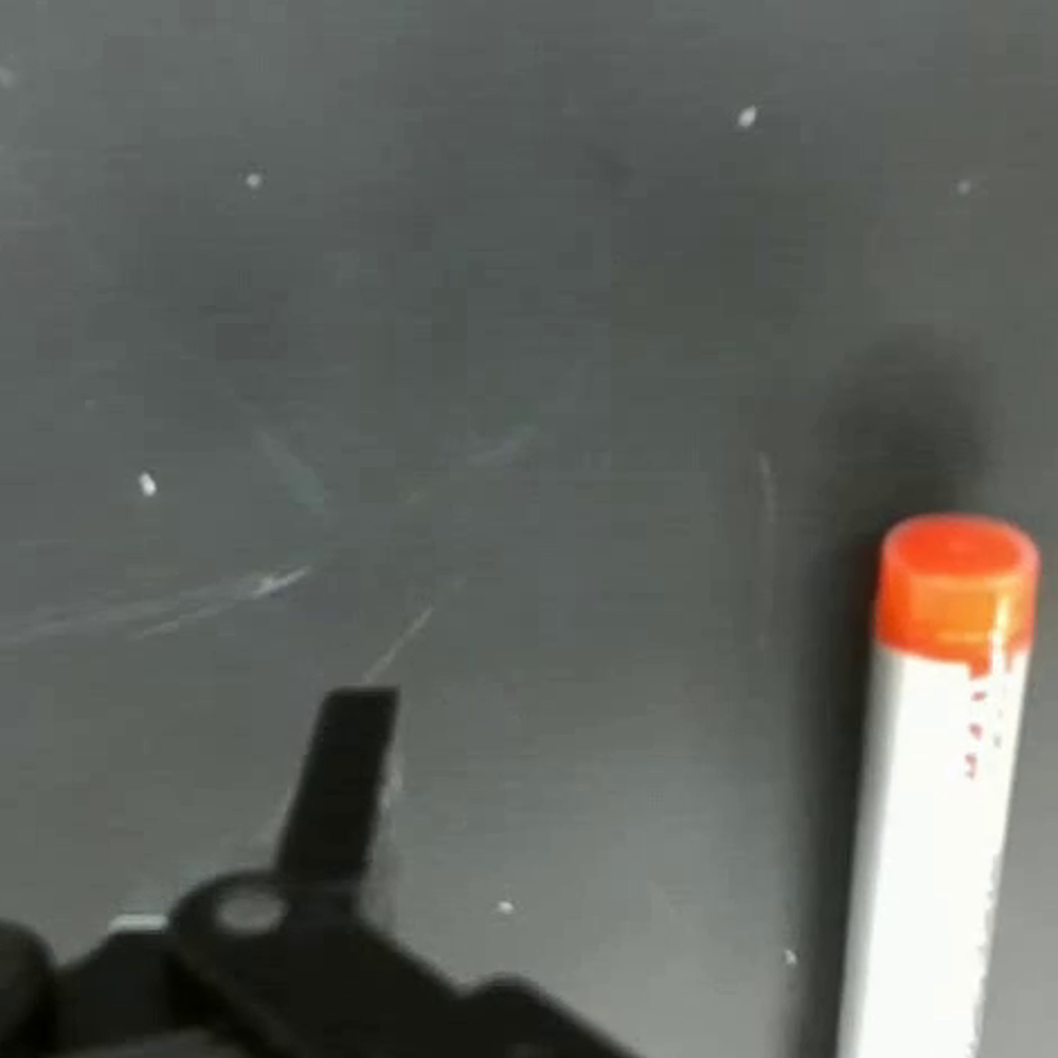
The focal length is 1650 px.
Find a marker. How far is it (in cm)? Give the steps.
Position in the image: (946, 827)
Opposite edges: (858, 806), (1010, 823)
Size in pixels = √((1010 - 858)² + (823 - 806)²) = 153 px
Physical size ≈ 1.7 cm
Distance = focal length · physical size / size in pixels = 1650 · 1.7 / 153 = 18.3 cm
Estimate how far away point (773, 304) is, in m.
0.167
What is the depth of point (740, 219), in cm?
16.3
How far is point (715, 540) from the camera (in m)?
0.180
